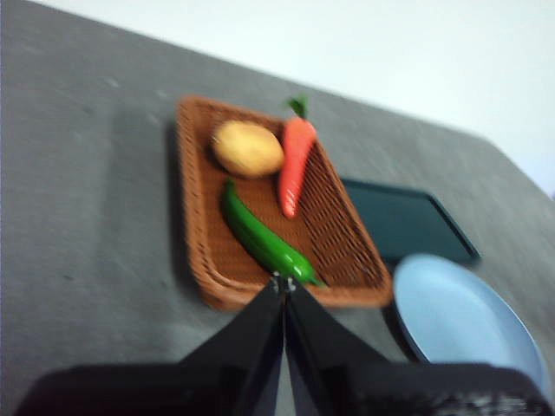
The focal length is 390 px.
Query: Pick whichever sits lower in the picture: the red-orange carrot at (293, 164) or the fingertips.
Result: The fingertips are lower in the picture.
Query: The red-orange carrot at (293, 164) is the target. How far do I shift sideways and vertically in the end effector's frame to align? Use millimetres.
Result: The in-plane displacement from the gripper axis to the red-orange carrot at (293, 164) amounts to 11 millimetres to the right and 44 millimetres down.
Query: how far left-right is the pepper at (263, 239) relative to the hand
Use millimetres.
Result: To line the gripper up with the pepper at (263, 239), it needs to move 20 millimetres to the left.
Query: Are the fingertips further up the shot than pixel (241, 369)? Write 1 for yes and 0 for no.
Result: 1.
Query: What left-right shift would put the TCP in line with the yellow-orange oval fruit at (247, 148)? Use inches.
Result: Relative to the jaws, the side-to-side position of the yellow-orange oval fruit at (247, 148) is 1.6 inches to the left.
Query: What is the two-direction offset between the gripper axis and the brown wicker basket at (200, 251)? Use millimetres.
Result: In the tool frame, pointing the fingers straight at the brown wicker basket at (200, 251) calls for a shift of 65 millimetres to the left and 67 millimetres down.
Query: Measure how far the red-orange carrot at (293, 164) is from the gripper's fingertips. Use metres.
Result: The red-orange carrot at (293, 164) lies roughly 0.352 metres from the fingertips.
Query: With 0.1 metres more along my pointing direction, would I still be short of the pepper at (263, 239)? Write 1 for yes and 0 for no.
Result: 1
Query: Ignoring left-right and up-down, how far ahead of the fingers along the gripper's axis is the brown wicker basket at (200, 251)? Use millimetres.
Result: The forward distance from the fingertips along the approach axis to the brown wicker basket at (200, 251) is 160 millimetres.
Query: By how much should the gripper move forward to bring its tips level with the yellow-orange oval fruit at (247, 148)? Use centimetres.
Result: The forward offset of the yellow-orange oval fruit at (247, 148) from the gripper's fingertips along the gripper's axis is 32.2 centimetres.
